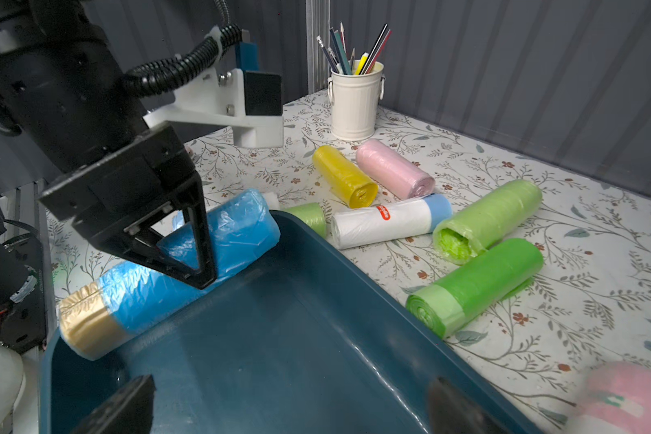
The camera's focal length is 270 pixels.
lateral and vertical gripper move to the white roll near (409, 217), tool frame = 14 cm right, 4 cm down
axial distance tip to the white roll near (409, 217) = 25 cm
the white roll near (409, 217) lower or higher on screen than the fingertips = higher
